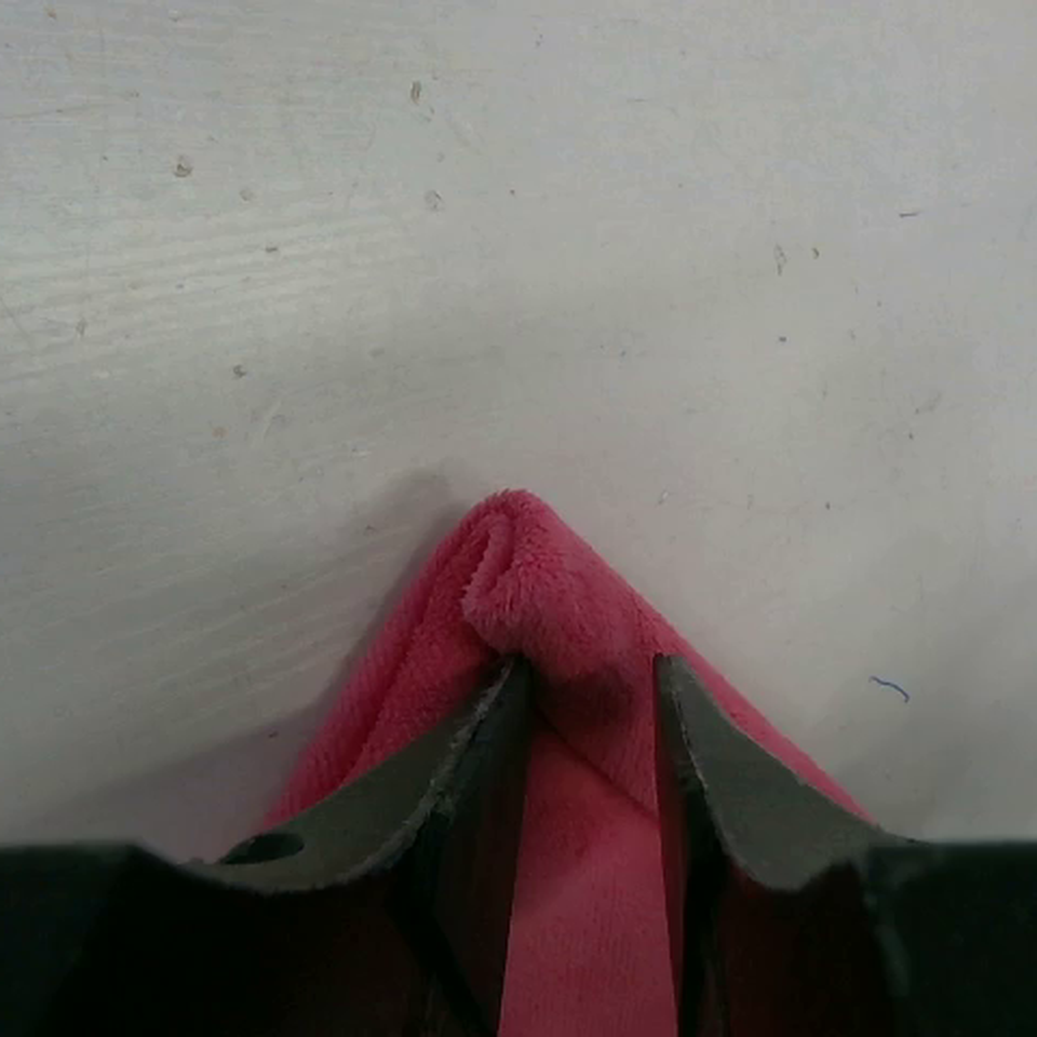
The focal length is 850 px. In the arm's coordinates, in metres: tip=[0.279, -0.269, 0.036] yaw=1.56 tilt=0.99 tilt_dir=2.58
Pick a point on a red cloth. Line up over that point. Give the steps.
Red cloth: pixel (513, 584)
Spot straight below the gripper: (586, 662)
Error right in the image ≈ -0.014 m
Error up in the image ≈ 0.015 m
Image right, in the arm's axes = (cos(yaw), sin(yaw)) = (cos(1.56), sin(1.56)) = (0.011, 1.000)
Image up, in the arm's axes = (-sin(yaw), cos(yaw)) = (-1.000, 0.011)
Move = error right × image right + error up × image up = -0.014 × (0.011, 1.000) + 0.015 × (-1.000, 0.011) = (-0.015, -0.014) m
Target = tip + move = (0.279, -0.269) + (-0.015, -0.014) = (0.264, -0.283) m
Distance to move = √((-0.015)² + (-0.014)²) = 0.021 m
Already lined up (within 0.02 m)? 0.021 ≥ 0.02, so no
